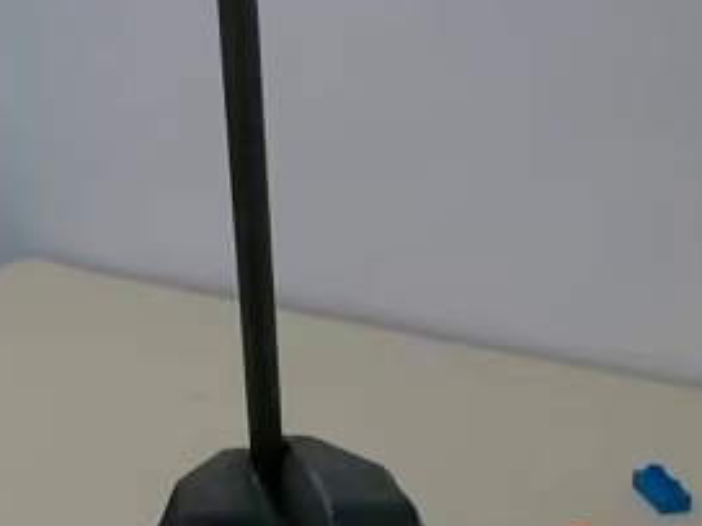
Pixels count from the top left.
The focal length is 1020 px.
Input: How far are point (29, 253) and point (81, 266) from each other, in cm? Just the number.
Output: 6.5
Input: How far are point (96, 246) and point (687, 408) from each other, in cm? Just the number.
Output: 49.5
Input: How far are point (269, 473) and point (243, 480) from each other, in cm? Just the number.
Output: 0.7
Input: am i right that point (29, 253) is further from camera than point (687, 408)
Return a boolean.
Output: true
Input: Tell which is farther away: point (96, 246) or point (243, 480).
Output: point (96, 246)
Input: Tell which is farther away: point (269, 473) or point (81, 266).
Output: point (81, 266)
